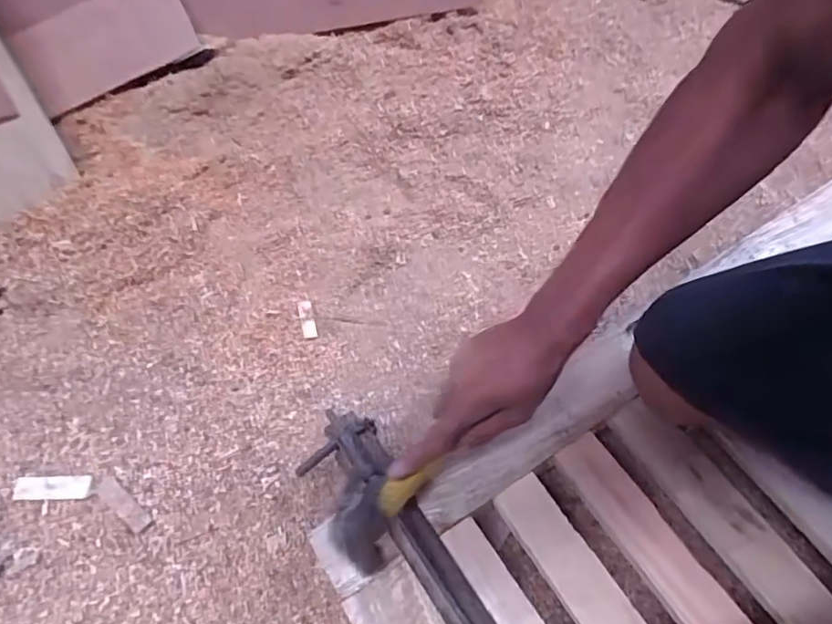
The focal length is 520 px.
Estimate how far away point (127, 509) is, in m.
0.585
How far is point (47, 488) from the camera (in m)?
0.599
